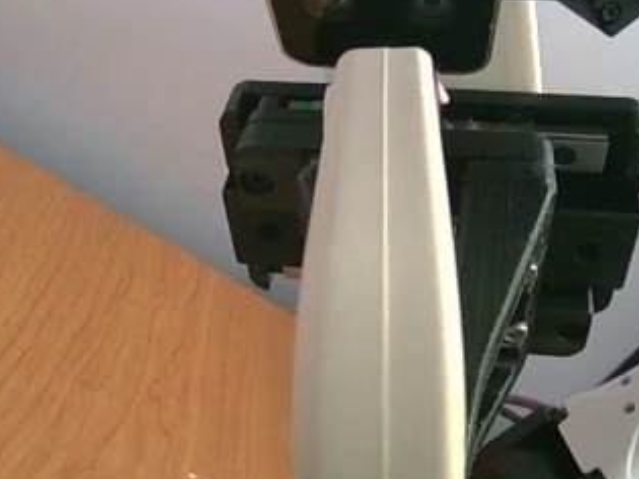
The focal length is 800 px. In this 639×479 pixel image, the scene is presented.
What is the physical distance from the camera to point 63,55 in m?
0.608

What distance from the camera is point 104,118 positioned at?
63.2 cm

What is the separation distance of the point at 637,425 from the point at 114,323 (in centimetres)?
31.8

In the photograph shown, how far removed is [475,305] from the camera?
0.152 metres

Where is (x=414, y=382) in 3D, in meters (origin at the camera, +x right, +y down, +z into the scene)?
(0.008, 0.011, 0.062)

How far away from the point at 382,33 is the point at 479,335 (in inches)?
2.38

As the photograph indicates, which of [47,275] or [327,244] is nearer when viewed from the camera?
[327,244]

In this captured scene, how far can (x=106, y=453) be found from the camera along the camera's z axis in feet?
1.387

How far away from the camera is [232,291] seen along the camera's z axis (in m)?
0.640

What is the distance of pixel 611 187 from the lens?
0.188 meters

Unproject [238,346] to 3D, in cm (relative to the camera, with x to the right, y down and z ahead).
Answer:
(-5.9, 7.8, 58.5)

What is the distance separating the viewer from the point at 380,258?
0.068 meters

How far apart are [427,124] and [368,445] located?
0.035 m

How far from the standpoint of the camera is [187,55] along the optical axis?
612 millimetres

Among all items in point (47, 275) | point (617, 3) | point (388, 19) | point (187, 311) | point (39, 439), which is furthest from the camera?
point (187, 311)

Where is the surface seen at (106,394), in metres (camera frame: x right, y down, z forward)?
(-0.120, 0.088, 0.457)

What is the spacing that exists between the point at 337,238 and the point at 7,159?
560 mm

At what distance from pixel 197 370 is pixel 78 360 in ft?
0.293

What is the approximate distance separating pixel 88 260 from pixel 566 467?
0.337m

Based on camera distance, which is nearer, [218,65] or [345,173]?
[345,173]

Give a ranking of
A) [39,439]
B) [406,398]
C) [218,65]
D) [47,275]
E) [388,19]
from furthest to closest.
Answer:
[218,65], [47,275], [39,439], [388,19], [406,398]

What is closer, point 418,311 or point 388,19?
point 418,311

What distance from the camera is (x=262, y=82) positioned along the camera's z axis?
0.635 feet
